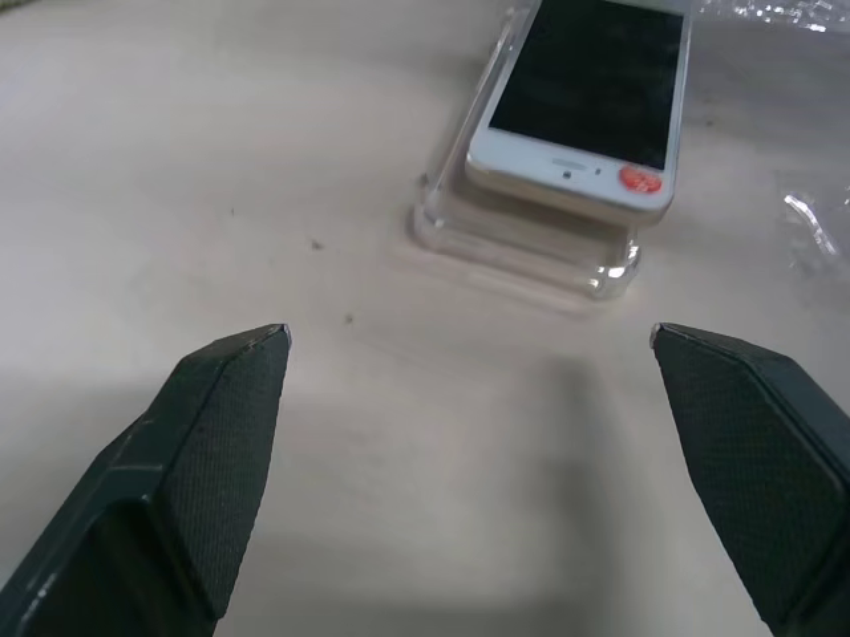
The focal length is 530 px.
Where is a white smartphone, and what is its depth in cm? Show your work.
Pixel: (577, 133)
Edges: (491, 96), (680, 115)
Size in the image = sqrt((680 - 491)**2 + (115 - 96)**2) = 190 px
True size ~ 5.6 cm
Distance from the camera = focal length * true size / size in the image = 530 * 5.6 / 190 = 15.6 cm
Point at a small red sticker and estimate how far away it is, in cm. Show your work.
Pixel: (642, 182)
Edges: (619, 174), (660, 189)
Size in the image = sqrt((660 - 619)**2 + (189 - 174)**2) = 44 px
True size ~ 1.1 cm
Distance from the camera = focal length * true size / size in the image = 530 * 1.1 / 44 = 13.2 cm
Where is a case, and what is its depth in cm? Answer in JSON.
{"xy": [550, 246], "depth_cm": 14.4}
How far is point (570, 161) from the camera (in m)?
0.14
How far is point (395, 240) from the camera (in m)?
0.14
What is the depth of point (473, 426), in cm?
11.4
